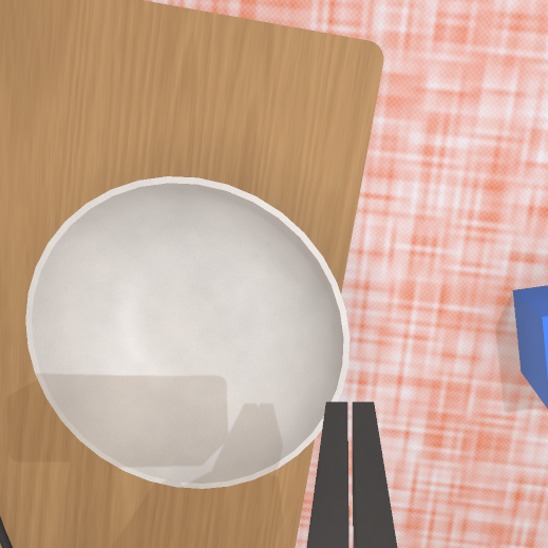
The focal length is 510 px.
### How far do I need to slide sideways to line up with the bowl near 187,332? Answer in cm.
Something like 8.9 centimeters to the left.

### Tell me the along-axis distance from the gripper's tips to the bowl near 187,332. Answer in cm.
14.7 centimeters forward.

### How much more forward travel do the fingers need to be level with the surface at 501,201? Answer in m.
That'd be 0.158 meters.

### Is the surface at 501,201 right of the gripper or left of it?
My answer: right.

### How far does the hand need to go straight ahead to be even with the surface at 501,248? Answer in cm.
15.4 centimeters ahead.

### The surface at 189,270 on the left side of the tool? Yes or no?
yes

